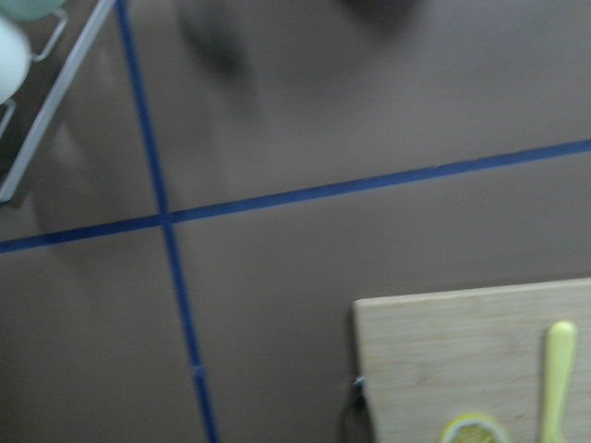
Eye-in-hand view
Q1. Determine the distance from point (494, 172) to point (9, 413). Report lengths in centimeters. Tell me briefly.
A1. Point (9, 413) lies at a distance from point (494, 172) of about 47.4 cm.

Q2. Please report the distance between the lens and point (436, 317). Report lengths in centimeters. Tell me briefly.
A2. Along the camera's viewing axis, point (436, 317) is 35.6 cm out.

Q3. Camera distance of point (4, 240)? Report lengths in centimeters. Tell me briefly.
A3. Seen from the camera, point (4, 240) lies at a depth of 37.3 cm.

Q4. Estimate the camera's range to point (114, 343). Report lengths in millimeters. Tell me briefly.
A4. The range from the camera to point (114, 343) is 376 mm.

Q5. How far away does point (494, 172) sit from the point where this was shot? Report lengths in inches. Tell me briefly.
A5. Measured from the camera, point (494, 172) is 14.3 in away.

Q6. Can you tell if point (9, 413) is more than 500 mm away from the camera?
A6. No

